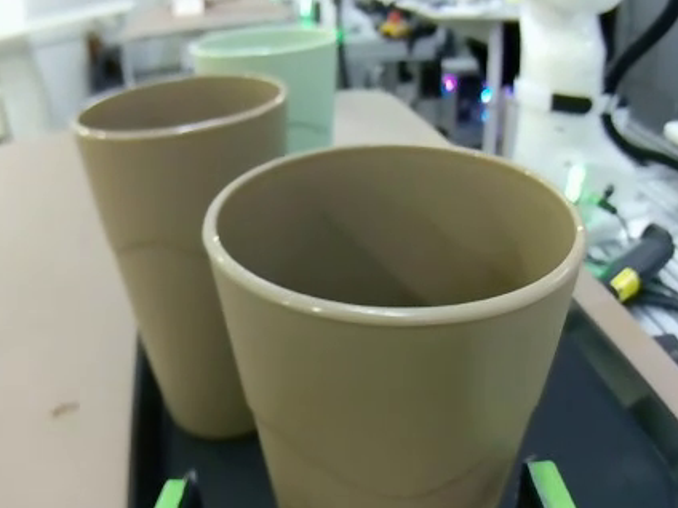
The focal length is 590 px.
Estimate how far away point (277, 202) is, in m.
0.156
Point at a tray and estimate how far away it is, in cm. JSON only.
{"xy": [635, 472], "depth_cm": 24.2}
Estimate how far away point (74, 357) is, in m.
0.343
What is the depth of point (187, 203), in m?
0.200
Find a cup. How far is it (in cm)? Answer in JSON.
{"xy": [162, 144], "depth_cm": 18.5}
